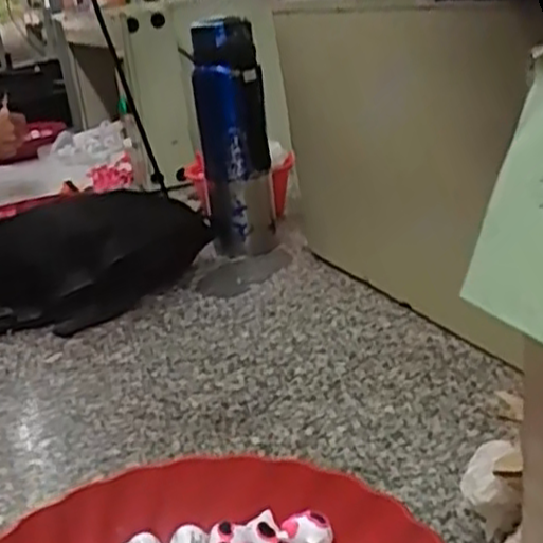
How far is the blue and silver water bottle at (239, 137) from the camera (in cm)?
89.4
